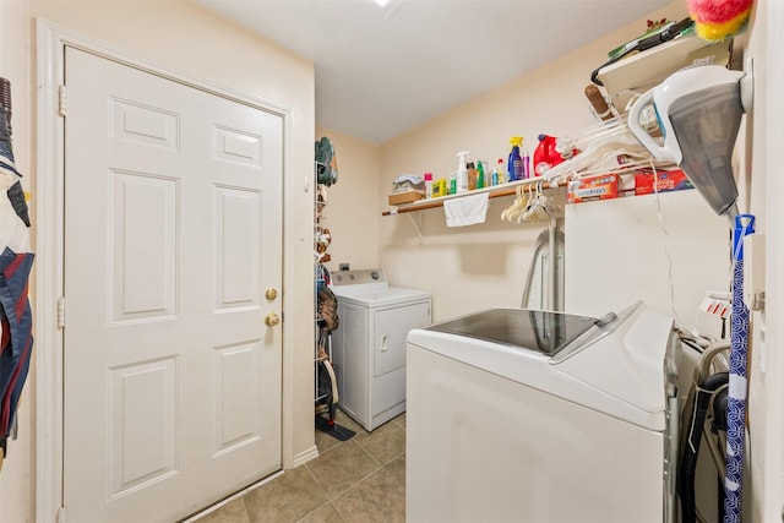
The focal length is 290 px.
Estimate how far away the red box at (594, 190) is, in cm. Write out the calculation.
Opposite edges: (567, 191), (619, 185)
Actual size ≈ 24.6 cm
Size in the image = sqrt((619 - 567)^2 + (191 - 185)^2) = 52 px
Depth = focal length * actual size / size in the image = 290 * 24.6 / 52 = 137.2 cm
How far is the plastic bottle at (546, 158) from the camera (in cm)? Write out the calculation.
Opposite edges: (541, 134), (541, 175)
Actual size ≈ 24.8 cm
Size in the image = 175 - 134 = 41 px
Depth = focal length * actual size / size in the image = 290 * 24.8 / 41 = 175.4 cm
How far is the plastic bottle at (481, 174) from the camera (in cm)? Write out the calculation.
Opposite edges: (480, 160), (481, 188)
Actual size ≈ 21.2 cm
Size in the image = sqrt((481 - 480)^2 + (188 - 160)^2) = 28 px
Depth = focal length * actual size / size in the image = 290 * 21.2 / 28 = 219.6 cm
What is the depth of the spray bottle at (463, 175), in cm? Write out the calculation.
Opposite edges: (462, 150), (462, 193)
Actual size ≈ 32.6 cm
Size in the image = 193 - 150 = 43 px
Depth = focal length * actual size / size in the image = 290 * 32.6 / 43 = 219.9 cm
